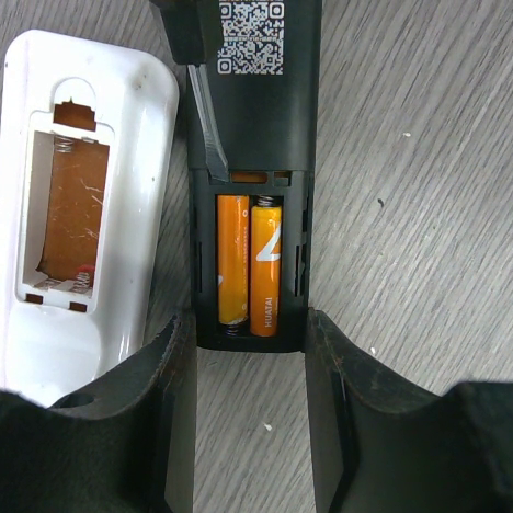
For the fingers to line up with the screwdriver, the hand should shift 0.010 meters to the left.
The screwdriver appears at a camera distance of 0.076 meters.
